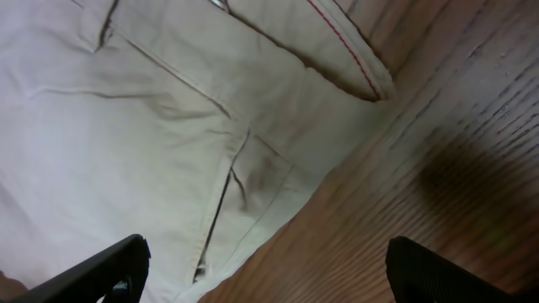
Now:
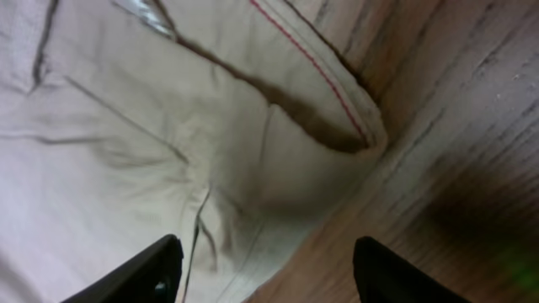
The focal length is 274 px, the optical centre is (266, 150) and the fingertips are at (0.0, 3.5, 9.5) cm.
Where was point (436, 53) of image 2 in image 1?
[437, 45]
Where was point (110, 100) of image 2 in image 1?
[165, 61]
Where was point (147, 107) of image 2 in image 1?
[198, 68]
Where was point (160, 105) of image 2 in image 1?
[209, 67]
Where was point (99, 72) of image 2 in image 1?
[158, 37]
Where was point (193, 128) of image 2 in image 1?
[237, 86]
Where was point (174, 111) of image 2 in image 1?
[222, 72]
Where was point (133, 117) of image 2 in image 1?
[184, 76]
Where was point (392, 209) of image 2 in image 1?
[394, 173]
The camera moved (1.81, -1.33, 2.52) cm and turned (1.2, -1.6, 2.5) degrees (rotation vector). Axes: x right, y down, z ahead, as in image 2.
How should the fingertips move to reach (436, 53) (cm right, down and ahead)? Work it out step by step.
Same point in image 1: (437, 45)
Lens distortion: small
Without the rotation = (437, 45) rotated by (-1.2, 1.6, -2.5) degrees = (442, 42)
Disparity in y = 42 − 53 = -11 px
Pixels from centre = 42 − 150 = -108 px
Depth = (focal length × move down − pixels from centre × move ahead) / disparity = (274 × (-1.33) − (-108) × 2.52) / (-11) = (-364.42 − (-272.16)) / (-11) = -92.26 / (-11) = 8.4 cm
Right of the camera = (x − centre x) × depth / focal length = (436 − 266) × 8.4 / 274 = 5.2 cm
Down from the camera = (y − centre y) × depth / focal length = (53 − 150) × 8.4 / 274 = -3.0 cm
From the fingertips = (right, down, depth) − fingertips = (5.2, -3.0, 8.4) − (0.0, 3.5, 9.5) = (5.2, -6.5, -1.1) cm
Between the fingers? no
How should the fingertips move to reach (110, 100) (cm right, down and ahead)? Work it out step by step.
Same point in image 1: (165, 61)
Lens distortion: small
Without the rotation = (165, 61) rotated by (-1.2, 1.6, -2.5) degrees = (171, 72)
Disparity in x = 171 − 110 = 61 px
Pixels from centre = 171 − 266 = -95 px
Depth = (focal length × move right − pixels from centre × move ahead) / disparity = (274 × 1.81 − (-95) × 2.52) / 61 = (495.94 − (-239.4)) / 61 = 735.34 / 61 = 12.1 cm
Right of the camera = (x − centre x) × depth / focal length = (110 − 266) × 12.1 / 274 = -6.9 cm
Down from the camera = (y − centre y) × depth / focal length = (100 − 150) × 12.1 / 274 = -2.2 cm
From the fingertips = (right, down, depth) − fingertips = (-6.9, -2.2, 12.1) − (0.0, 3.5, 9.5) = (-6.9, -5.7, 2.6) cm
Between the fingers? no
